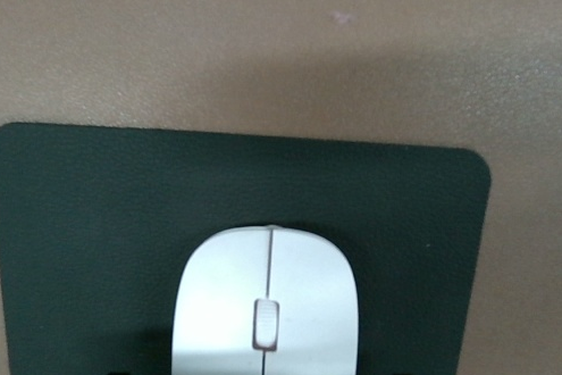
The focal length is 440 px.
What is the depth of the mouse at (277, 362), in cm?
13.9
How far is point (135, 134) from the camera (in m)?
0.139
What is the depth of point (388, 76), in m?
0.137
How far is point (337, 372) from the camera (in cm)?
13.9
